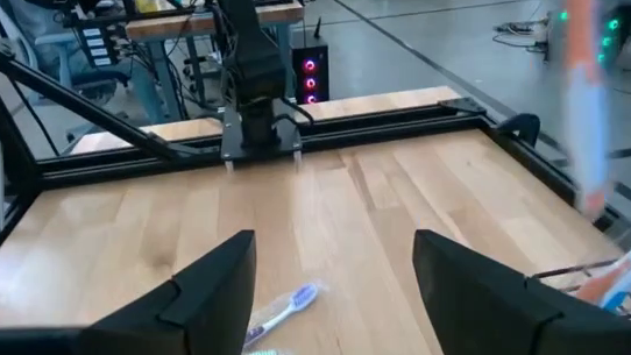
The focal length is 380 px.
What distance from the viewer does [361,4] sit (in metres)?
5.514

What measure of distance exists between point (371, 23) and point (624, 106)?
2.858 metres

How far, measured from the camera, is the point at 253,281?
9.7 centimetres

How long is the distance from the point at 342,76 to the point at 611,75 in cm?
204.9

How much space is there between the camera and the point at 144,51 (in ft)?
5.846

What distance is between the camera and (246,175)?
22.35 inches

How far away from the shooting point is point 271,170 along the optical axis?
1.889 ft

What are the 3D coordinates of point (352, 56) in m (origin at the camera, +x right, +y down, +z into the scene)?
(0.353, -1.174, 3.684)

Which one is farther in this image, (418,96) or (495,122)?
(418,96)

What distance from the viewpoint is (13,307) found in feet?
1.259

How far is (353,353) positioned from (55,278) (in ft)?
1.122

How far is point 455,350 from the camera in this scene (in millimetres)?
85

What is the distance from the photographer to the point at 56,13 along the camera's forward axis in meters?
1.770

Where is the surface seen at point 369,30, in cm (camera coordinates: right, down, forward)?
(62.3, -169.5, 439.2)

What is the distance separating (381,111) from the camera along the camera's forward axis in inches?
26.60

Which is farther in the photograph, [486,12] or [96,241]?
[486,12]

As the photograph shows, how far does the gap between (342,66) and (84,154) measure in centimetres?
305.7

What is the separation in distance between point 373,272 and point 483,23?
15.353 ft

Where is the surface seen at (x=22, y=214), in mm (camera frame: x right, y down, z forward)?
(-420, 53, 524)

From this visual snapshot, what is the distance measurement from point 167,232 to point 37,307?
152mm

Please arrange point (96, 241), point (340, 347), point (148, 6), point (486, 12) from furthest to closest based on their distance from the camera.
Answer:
1. point (486, 12)
2. point (148, 6)
3. point (96, 241)
4. point (340, 347)

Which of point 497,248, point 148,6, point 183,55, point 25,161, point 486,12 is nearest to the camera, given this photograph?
point 497,248

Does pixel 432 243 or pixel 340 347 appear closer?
pixel 432 243
